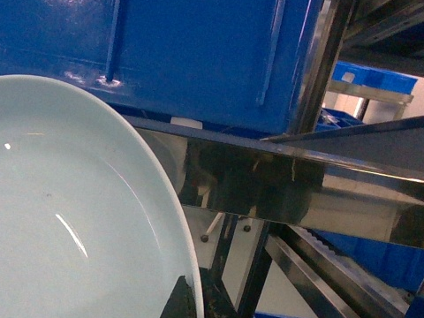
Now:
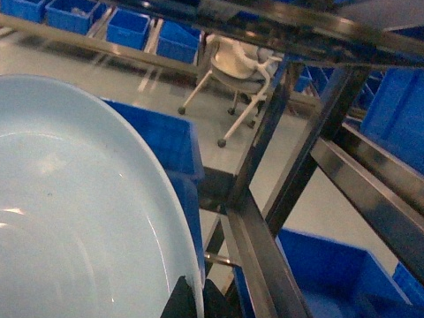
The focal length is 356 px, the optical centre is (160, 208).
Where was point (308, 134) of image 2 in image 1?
[261, 231]
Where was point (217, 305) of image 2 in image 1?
on the gripper
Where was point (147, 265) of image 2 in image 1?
moved
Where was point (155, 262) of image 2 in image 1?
moved
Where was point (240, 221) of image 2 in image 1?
hidden
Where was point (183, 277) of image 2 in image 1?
on the gripper
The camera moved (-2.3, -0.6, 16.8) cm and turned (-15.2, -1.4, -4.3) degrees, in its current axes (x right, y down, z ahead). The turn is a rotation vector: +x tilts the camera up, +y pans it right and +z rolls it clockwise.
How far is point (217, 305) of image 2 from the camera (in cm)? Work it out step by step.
Same point in image 1: it moves with the camera, so can't triangulate
Depth ~ 8.4 cm
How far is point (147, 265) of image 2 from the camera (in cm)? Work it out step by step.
Same point in image 1: it moved, so can't triangulate
Depth ~ 10.8 cm
